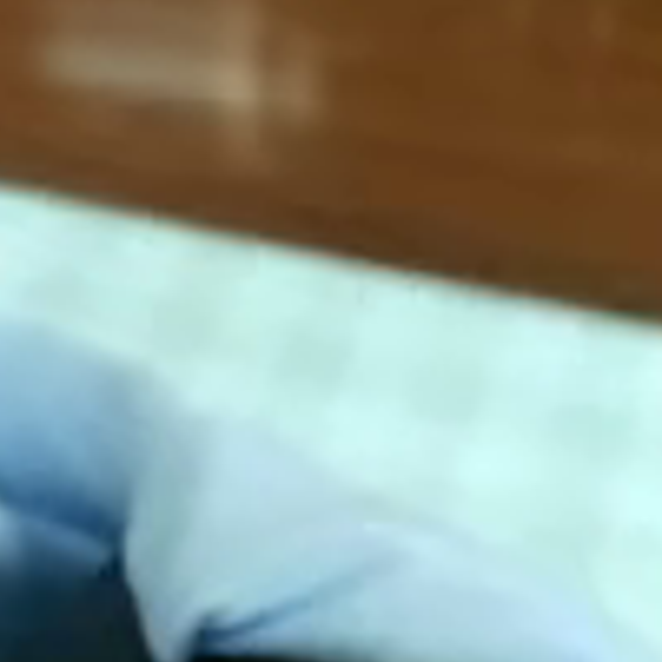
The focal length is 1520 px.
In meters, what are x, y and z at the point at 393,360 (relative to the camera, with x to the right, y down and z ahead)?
(0.034, 0.016, 0.854)

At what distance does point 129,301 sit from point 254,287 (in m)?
0.07

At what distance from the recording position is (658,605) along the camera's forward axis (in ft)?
2.52

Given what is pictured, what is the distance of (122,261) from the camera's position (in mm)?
894

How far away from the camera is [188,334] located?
0.86 meters

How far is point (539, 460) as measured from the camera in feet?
2.68

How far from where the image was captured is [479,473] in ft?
2.66

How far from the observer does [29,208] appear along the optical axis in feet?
3.02

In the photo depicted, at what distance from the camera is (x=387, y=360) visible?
854 mm

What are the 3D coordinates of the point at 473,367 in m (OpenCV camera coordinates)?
(0.078, 0.020, 0.853)

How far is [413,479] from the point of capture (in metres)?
0.81

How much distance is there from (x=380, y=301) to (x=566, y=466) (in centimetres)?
14.4

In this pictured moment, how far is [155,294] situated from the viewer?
2.884ft

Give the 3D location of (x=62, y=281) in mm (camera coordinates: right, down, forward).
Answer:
(-158, -29, 885)

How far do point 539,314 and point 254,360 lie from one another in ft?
0.54
